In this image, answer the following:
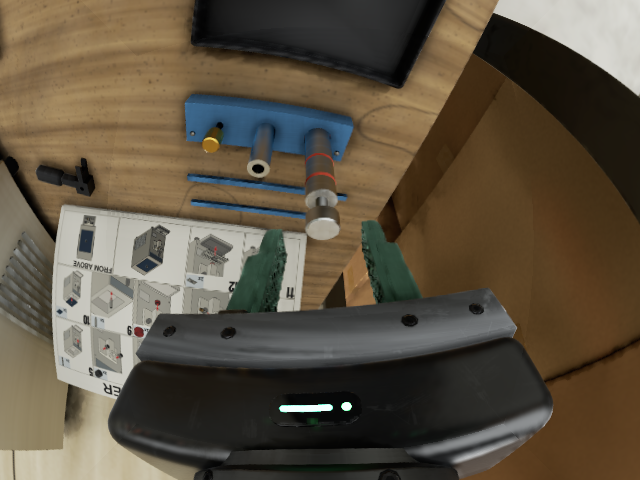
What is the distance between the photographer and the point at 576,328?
0.210 m

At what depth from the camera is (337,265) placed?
484 mm

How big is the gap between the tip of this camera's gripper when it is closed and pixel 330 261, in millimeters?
310

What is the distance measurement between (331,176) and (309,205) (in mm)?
28

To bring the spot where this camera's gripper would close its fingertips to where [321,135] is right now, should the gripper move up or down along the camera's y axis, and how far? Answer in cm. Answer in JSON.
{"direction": "up", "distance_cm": 9.4}

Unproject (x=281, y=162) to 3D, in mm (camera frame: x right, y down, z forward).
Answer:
(-43, -87, 295)

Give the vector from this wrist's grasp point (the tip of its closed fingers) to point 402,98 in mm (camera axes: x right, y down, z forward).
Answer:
(79, -138, 69)

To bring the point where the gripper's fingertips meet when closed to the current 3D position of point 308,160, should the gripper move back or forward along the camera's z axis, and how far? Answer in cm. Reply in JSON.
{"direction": "forward", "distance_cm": 5.3}

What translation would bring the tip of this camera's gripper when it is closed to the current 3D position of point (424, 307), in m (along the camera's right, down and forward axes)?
(0.028, 0.020, -0.092)

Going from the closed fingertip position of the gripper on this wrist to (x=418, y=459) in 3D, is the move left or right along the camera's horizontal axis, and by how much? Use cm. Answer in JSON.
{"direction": "right", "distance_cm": 1.7}

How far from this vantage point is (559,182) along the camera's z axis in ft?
0.842

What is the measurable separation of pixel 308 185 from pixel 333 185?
1.9cm

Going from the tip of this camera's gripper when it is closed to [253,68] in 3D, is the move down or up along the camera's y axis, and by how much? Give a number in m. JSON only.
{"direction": "up", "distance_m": 0.152}

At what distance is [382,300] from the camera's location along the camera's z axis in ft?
0.323

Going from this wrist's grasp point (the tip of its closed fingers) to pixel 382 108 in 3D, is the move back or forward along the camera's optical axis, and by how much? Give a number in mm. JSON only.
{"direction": "forward", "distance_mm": 79}

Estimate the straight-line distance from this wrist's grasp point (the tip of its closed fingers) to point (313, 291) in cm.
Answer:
41.9

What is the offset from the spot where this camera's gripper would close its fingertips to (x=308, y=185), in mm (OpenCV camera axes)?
(-10, -40, 36)

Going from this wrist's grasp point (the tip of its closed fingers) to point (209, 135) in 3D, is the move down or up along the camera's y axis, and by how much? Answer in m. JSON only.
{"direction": "up", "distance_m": 0.087}

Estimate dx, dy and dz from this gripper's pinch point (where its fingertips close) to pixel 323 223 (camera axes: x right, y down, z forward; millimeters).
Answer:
(1, -10, 14)

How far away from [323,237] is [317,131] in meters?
0.109
